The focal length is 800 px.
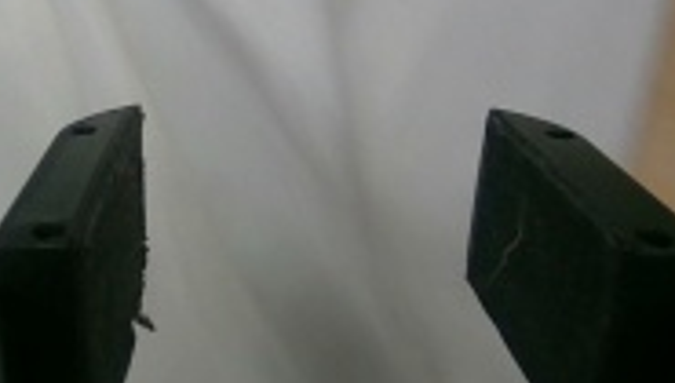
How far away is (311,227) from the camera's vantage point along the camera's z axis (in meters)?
0.18

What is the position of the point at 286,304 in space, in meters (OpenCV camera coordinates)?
(-0.011, 0.024, 0.169)

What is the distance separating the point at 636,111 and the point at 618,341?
0.456 feet

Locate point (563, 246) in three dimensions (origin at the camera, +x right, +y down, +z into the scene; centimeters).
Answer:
(2.2, 0.5, 8.4)

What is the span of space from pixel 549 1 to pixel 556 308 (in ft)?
0.49

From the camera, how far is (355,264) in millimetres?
176

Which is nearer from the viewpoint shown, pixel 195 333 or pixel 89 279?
pixel 89 279

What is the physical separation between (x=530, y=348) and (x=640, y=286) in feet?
0.07

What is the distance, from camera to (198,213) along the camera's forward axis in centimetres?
17.7

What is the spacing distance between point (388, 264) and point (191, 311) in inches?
1.72

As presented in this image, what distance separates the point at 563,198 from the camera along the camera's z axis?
0.08m

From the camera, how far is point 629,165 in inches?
7.70

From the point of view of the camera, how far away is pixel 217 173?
18.2 centimetres

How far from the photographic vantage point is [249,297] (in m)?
0.17

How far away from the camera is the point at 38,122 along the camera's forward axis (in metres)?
0.18

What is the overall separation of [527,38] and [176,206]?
0.332 ft

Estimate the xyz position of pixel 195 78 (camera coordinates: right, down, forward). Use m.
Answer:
(-0.036, -0.028, 0.193)

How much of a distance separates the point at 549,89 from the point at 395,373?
8.4 cm

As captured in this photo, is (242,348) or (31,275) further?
(242,348)

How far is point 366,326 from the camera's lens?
0.554 feet

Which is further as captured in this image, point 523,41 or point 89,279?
point 523,41
